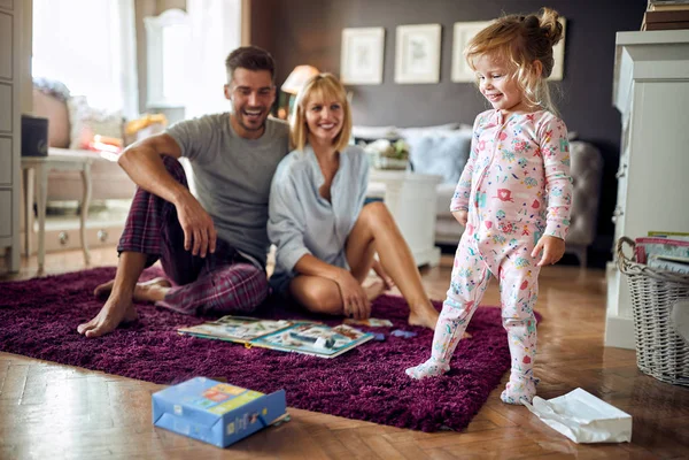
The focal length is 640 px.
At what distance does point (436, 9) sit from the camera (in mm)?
5195

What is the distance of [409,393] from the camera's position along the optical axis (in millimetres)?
1364

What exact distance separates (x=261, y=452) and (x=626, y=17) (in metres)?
4.56

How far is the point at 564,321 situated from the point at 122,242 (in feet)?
5.11

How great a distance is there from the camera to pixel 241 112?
2170 mm

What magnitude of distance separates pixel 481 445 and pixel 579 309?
5.20ft

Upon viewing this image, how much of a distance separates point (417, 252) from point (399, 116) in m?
2.09

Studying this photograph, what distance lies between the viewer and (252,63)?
2.14 metres

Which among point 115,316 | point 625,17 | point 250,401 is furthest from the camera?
point 625,17

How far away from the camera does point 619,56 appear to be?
2.13 meters

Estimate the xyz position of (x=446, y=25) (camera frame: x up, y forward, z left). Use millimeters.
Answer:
(1661, 5176, -828)

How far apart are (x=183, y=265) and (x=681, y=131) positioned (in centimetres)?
159

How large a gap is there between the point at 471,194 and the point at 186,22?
499 cm

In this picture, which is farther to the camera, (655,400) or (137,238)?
(137,238)

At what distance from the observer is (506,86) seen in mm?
1381

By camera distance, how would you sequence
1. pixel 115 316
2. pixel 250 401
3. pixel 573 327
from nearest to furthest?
1. pixel 250 401
2. pixel 115 316
3. pixel 573 327

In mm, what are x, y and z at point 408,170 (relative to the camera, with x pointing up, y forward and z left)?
(345, 3707, -372)

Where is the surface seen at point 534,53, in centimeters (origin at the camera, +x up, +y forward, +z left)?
(38, 137, -41)

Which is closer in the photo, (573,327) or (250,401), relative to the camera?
(250,401)

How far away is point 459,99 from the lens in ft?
16.9

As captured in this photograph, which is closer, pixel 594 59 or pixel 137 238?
pixel 137 238

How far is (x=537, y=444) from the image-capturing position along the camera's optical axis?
3.88ft

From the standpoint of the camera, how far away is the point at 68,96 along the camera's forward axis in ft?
15.6
